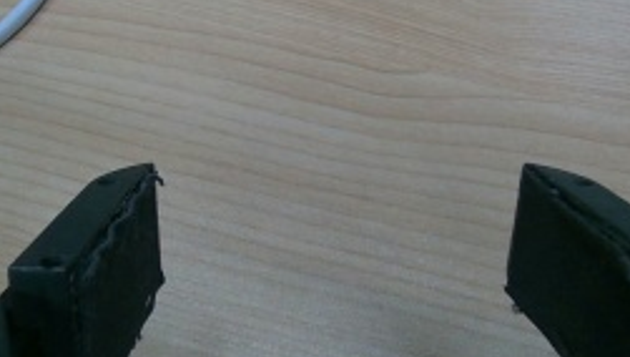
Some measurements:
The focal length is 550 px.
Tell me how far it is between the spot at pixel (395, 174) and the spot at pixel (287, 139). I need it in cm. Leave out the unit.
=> 3.2
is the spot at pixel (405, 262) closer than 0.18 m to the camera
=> yes
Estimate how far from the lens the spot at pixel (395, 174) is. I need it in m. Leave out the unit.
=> 0.152
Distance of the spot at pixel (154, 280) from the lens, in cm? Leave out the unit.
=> 9.5
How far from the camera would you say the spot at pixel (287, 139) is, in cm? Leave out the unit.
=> 15.7
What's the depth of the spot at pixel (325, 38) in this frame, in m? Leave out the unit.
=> 0.179
